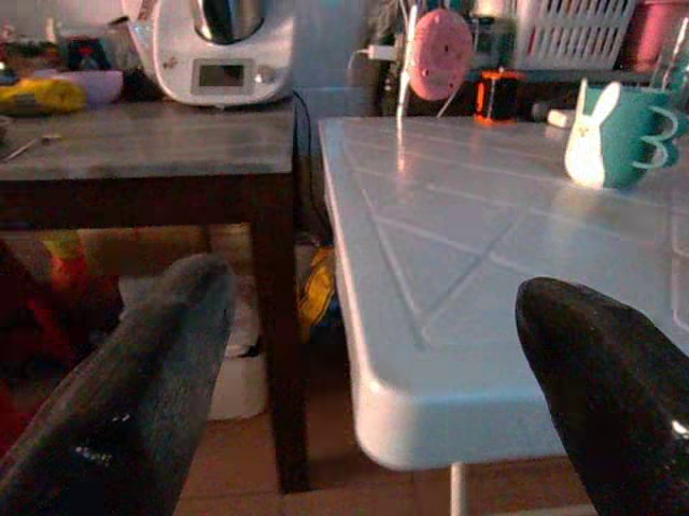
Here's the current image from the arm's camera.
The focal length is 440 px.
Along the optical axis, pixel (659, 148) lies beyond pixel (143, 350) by 307 millimeters.
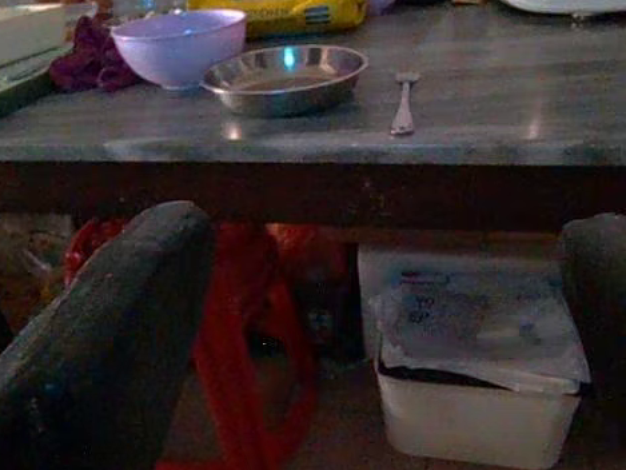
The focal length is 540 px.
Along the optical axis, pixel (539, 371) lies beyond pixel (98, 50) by 150 millimeters.
